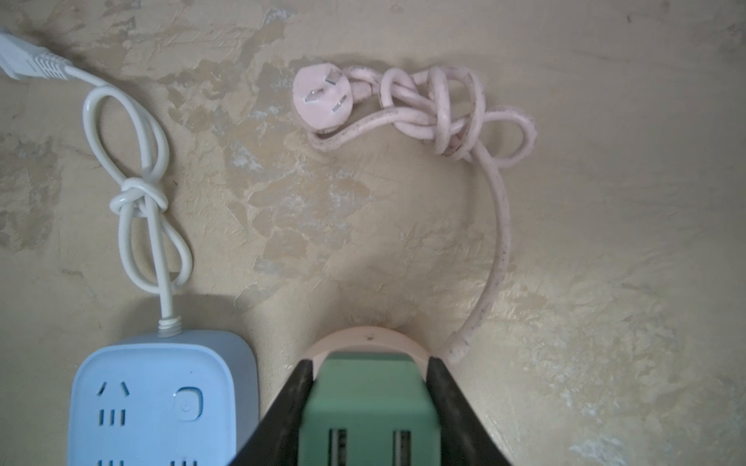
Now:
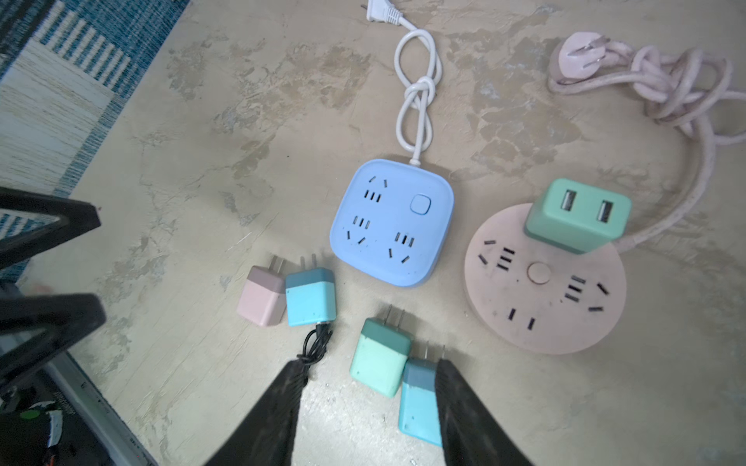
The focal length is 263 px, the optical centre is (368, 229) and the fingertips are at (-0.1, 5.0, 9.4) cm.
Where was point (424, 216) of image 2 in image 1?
[198, 422]
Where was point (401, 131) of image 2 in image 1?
[134, 270]
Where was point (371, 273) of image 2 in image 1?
out of view
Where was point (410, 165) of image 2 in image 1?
[157, 337]
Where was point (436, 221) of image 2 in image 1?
[219, 424]
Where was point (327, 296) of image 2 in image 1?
out of view
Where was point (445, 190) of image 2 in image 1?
[217, 368]
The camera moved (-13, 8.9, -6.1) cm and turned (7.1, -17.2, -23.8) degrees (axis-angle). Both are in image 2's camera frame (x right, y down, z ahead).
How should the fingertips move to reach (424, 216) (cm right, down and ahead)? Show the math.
Same point in image 1: (198, 422)
Lens distortion: small
Without the rotation = (198, 422) rotated by (-7.1, 17.2, 23.8) degrees = (224, 372)
Disparity in x = 224 - 424 = -200 px
Pixels from centre = 224 - 368 = -144 px
Depth = (focal length * move right - pixels from centre * move ahead) / disparity = (263 * (-13) - (-144) * (-6.1)) / (-200) = (-3419 - 878.4) / (-200) = -4297.4 / (-200) = 21.5 cm
Right of the camera = (x - centre x) * depth / focal length = (424 - 368) * 21.5 / 263 = 4.6 cm
Down from the camera = (y - centre y) * depth / focal length = (216 - 229) * 21.5 / 263 = -1.1 cm
Offset = (right, down, depth) - fingertips = (4.6, -1.1, 21.5) - (-0.1, 5.0, 9.4) = (4.7, -6.1, 12.1) cm
Between the fingers? no
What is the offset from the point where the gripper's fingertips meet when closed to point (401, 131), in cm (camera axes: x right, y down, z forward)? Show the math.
Same point in image 1: (134, 270)
Lens distortion: small
Without the rotation = (134, 270) rotated by (-7.1, 17.2, 23.8) degrees = (243, 226)
Disparity in x = 243 - 401 = -158 px
Pixels from centre = 243 - 368 = -125 px
Depth = (focal length * move right - pixels from centre * move ahead) / disparity = (263 * (-13) - (-125) * (-6.1)) / (-158) = (-3419 - 762.5) / (-158) = -4181.5 / (-158) = 26.5 cm
Right of the camera: about 3.3 cm
Down from the camera: about -9.3 cm
Offset = (right, down, depth) - fingertips = (3.3, -9.3, 26.5) - (-0.1, 5.0, 9.4) = (3.4, -14.3, 17.1) cm
Between the fingers? no
